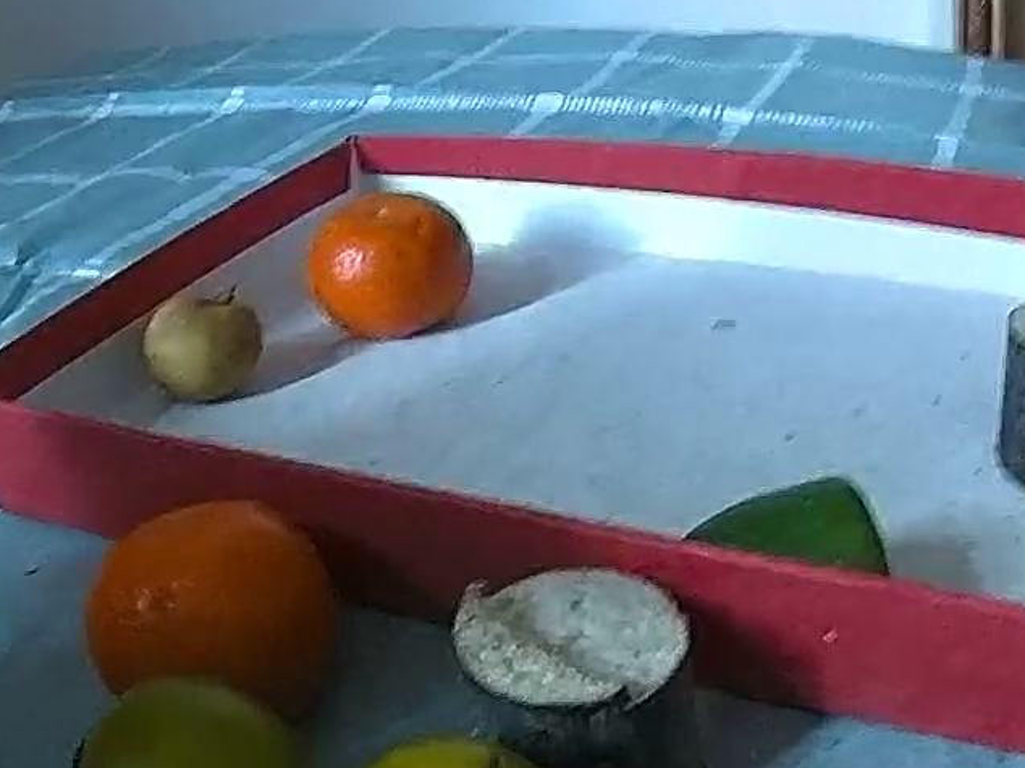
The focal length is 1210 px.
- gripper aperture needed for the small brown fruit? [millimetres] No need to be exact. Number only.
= 32
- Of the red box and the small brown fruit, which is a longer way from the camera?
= small brown fruit
